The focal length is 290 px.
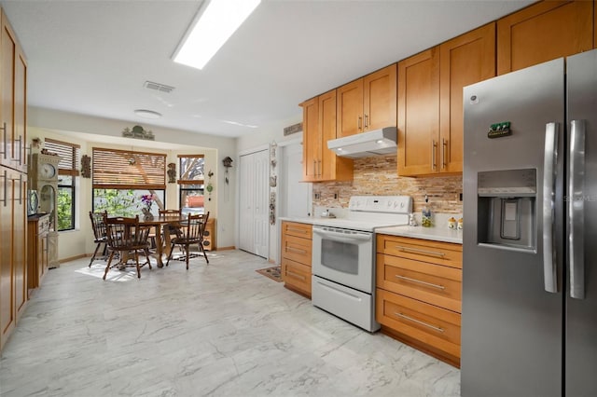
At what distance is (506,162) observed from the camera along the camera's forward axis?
1.52 metres

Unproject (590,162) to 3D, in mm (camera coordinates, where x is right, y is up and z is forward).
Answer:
(1274, 156, 1258)

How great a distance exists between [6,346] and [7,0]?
2520 millimetres

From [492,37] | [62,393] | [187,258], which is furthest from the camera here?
[187,258]

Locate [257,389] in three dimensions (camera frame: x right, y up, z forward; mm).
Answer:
(-249, -1171, 1772)

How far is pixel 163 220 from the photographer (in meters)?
4.58

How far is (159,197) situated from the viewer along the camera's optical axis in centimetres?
638

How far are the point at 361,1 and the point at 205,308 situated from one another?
3039 millimetres

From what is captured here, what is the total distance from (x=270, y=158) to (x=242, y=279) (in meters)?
2.18

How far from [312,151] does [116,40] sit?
2.26 meters

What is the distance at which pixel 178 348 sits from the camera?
2.24 metres

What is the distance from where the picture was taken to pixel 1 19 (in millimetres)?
2021

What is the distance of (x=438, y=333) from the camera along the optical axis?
2064 mm

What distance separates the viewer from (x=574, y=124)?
1.30 metres

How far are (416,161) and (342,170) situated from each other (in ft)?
3.33

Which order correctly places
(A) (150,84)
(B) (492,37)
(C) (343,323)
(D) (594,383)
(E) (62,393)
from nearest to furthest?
1. (D) (594,383)
2. (E) (62,393)
3. (B) (492,37)
4. (C) (343,323)
5. (A) (150,84)

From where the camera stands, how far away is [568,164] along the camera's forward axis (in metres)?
1.31

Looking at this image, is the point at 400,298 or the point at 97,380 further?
the point at 400,298

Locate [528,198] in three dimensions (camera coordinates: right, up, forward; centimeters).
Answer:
(121, 0, 151)

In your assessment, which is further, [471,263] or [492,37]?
[492,37]

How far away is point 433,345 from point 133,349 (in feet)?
7.35

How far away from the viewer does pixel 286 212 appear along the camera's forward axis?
502 cm

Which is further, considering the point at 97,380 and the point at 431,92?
the point at 431,92
